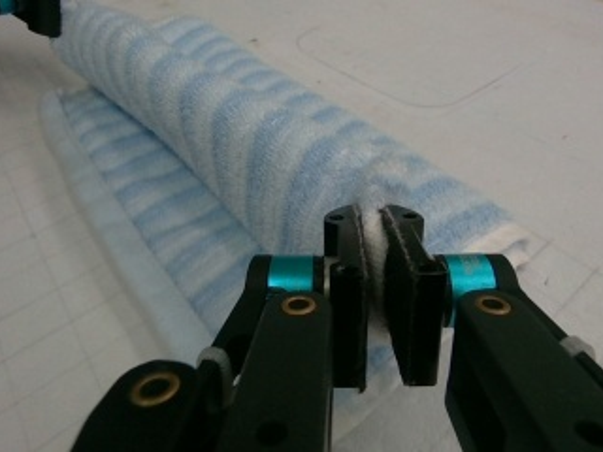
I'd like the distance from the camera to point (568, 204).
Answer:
175 mm
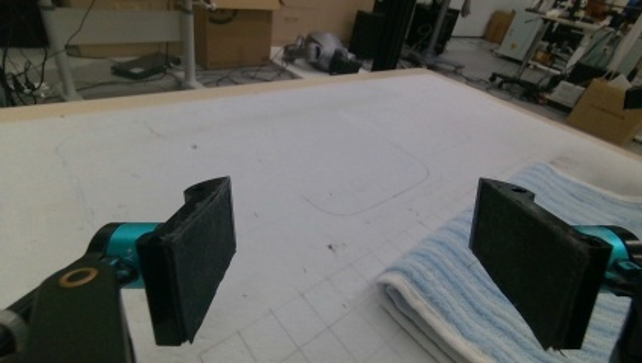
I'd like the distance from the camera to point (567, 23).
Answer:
3272 mm
